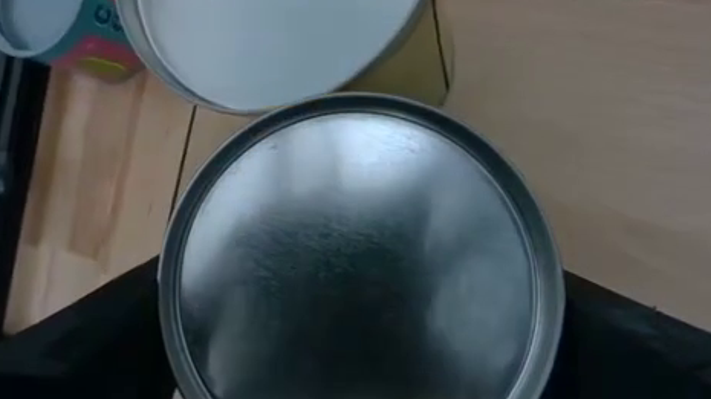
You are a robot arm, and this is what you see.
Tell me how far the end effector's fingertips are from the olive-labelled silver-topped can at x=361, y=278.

1.1 inches

